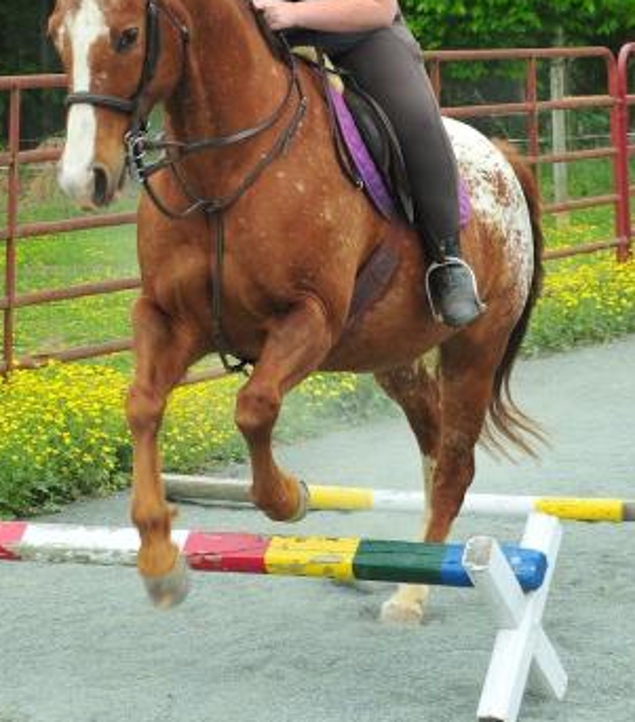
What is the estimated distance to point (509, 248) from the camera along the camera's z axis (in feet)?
23.5

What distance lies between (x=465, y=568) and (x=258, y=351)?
89 centimetres

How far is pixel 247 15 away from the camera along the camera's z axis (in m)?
5.73

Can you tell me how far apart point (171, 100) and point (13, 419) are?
3.48 metres

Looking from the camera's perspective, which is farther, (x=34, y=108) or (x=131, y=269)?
(x=34, y=108)

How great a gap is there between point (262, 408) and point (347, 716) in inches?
33.9

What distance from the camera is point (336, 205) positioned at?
19.2 feet

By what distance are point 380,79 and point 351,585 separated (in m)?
1.89

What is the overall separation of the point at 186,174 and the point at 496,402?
6.89 ft

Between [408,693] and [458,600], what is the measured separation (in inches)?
47.8

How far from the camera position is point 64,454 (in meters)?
8.66

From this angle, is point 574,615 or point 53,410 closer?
point 574,615

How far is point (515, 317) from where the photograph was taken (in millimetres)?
7349

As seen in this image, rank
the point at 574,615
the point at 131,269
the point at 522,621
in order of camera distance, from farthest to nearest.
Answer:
1. the point at 131,269
2. the point at 574,615
3. the point at 522,621

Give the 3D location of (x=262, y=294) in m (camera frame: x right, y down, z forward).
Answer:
(-0.15, -0.19, 5.66)

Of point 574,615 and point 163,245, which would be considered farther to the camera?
point 574,615

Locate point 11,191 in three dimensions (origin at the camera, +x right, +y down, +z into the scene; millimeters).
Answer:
(-1408, -781, 9243)

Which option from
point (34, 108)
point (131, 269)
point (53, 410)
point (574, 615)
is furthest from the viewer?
point (34, 108)

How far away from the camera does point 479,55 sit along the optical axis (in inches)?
502

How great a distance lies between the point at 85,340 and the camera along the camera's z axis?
13.3 metres

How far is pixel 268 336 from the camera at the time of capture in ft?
18.7

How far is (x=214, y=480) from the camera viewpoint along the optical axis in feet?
24.7

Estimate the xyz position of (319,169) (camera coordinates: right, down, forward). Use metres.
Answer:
(0.01, -0.55, 5.84)
